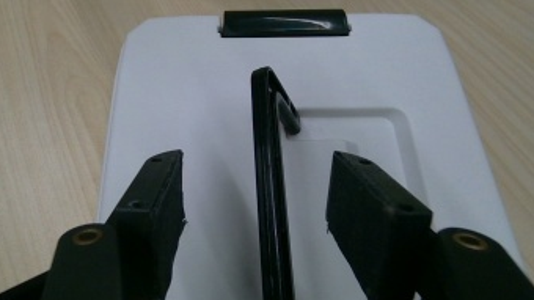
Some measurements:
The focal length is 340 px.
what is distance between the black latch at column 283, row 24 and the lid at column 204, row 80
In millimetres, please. 52 millimetres
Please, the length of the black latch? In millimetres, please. 67 millimetres
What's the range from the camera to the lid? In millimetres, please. 172 millimetres
